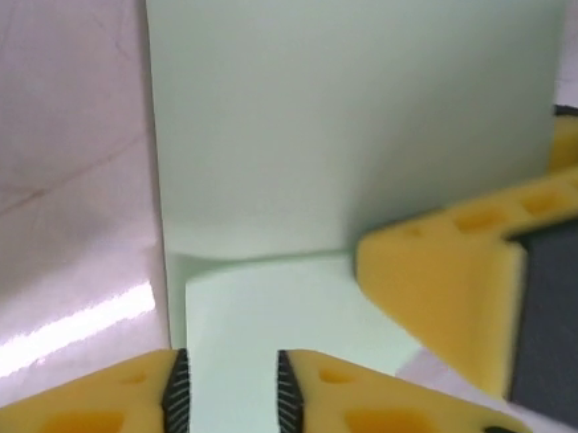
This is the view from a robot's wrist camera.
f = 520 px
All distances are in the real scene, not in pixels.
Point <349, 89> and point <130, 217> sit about 6.6 centimetres from each other.
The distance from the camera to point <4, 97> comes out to 9.4 centimetres.
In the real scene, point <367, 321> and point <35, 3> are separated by 12.8 centimetres, point to point.
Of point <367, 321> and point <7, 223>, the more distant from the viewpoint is point <367, 321>.
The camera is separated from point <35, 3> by 9.3 centimetres.
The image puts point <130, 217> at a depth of 11.7 centimetres.
